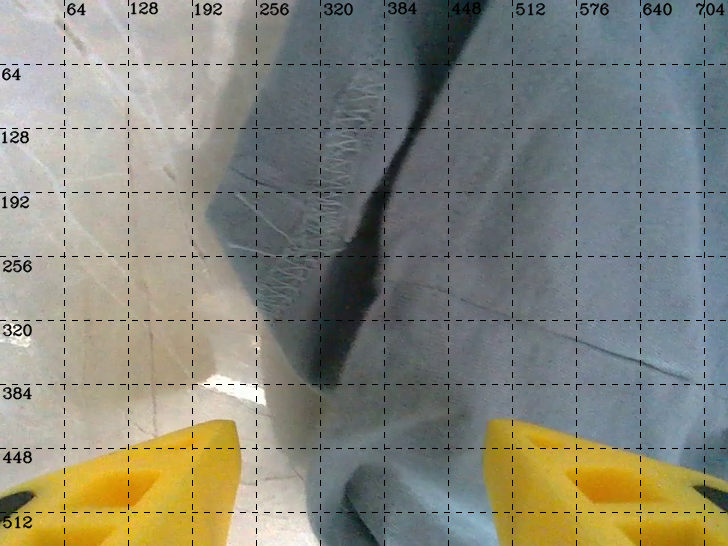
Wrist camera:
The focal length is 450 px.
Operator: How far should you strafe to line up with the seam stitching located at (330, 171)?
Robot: left: 6 millimetres
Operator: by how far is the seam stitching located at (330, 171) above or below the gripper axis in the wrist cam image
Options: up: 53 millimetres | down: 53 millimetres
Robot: up: 53 millimetres
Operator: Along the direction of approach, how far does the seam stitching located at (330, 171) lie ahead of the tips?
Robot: 15 millimetres
